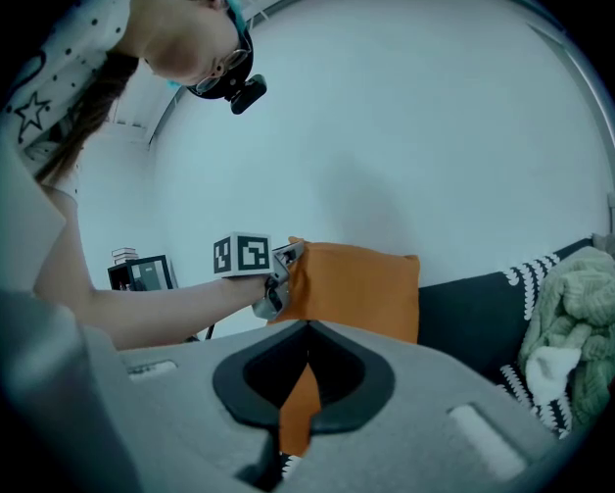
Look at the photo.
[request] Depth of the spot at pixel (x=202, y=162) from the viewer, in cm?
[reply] 73.6 cm
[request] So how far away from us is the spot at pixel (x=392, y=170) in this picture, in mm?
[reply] 378 mm
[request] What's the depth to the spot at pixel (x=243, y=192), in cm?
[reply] 61.7 cm
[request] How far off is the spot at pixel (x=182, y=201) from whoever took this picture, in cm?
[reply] 88.5 cm
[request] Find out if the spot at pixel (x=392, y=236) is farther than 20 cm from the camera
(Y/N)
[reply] Y
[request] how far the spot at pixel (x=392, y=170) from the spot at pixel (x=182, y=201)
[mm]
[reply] 1292 mm
